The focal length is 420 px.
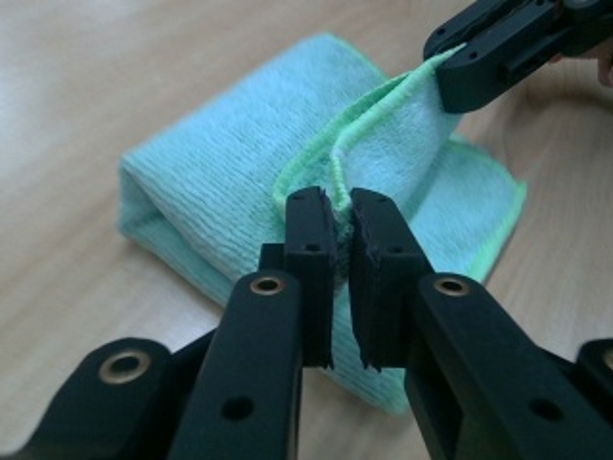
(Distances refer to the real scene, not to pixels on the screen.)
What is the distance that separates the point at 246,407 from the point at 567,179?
200 mm

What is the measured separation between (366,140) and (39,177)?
5.15 inches

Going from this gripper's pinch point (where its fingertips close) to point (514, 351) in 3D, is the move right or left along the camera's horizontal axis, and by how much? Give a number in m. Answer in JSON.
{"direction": "right", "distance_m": 0.017}

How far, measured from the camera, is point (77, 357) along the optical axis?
0.422 ft

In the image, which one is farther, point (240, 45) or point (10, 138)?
point (240, 45)

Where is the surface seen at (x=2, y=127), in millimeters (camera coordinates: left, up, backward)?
(131, 44, -179)

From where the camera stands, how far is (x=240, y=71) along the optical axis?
21.6 cm

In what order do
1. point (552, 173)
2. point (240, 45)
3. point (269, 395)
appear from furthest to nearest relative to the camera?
point (240, 45) > point (552, 173) > point (269, 395)

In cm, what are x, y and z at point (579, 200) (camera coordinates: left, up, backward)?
(-12.4, 1.4, -18.8)

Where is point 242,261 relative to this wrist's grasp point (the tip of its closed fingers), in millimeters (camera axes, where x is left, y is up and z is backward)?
(28, -1, -5)

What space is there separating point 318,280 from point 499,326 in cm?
3.2

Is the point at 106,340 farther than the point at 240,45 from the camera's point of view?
No

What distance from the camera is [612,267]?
168 mm

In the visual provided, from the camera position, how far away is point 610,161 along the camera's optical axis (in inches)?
8.06

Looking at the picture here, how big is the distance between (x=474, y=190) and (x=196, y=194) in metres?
0.117

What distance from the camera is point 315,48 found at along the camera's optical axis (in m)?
0.180

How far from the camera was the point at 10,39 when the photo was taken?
214mm

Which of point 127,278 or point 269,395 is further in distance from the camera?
point 127,278

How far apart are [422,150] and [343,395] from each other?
8.8cm

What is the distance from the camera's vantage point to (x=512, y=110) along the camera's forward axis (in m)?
0.220

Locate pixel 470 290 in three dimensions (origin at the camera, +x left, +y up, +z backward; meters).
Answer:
(-0.027, -0.010, -0.069)

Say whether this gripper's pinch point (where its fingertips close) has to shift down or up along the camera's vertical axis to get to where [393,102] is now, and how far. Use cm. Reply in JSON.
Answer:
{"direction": "up", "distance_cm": 5.1}

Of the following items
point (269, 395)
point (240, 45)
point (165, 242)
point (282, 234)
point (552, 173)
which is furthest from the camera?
point (240, 45)

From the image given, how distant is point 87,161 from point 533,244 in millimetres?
188

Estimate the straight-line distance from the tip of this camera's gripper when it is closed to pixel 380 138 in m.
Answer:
0.045

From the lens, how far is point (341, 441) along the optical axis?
0.122 meters

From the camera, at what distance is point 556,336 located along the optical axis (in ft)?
0.486
